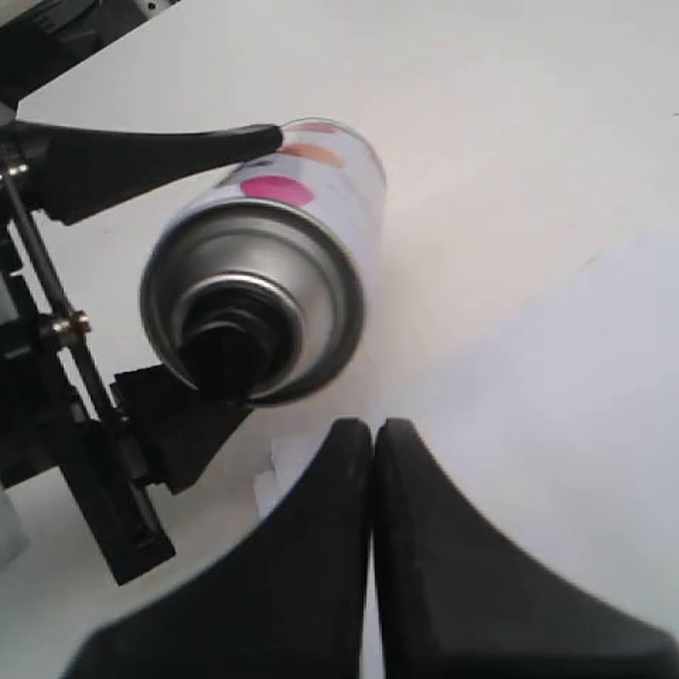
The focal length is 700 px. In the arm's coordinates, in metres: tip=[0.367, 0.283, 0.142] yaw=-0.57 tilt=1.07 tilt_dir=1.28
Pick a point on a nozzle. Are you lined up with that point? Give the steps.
Nozzle: pixel (225, 355)
Going straight down, the gripper lands at: (568, 671)
Offset right in the picture ≈ -0.038 m
Offset up in the picture ≈ 0.042 m
Picture right, in the arm's axes = (cos(yaw), sin(yaw)) = (cos(-0.57), sin(-0.57)) = (0.842, -0.540)
Picture up, in the arm's axes = (-sin(yaw), cos(yaw)) = (0.540, 0.842)
Move = offset right × picture right + offset up × picture up = -0.038 × (0.842, -0.540) + 0.042 × (0.540, 0.842) = (-0.009, 0.056) m
Target = tip + move = (0.367, 0.283) + (-0.009, 0.056) = (0.358, 0.339) m
Length of the move = √((-0.009)² + 0.056²) = 0.057 m
Lined up (within 0.02 m)? 0.057 ≥ 0.02, so no
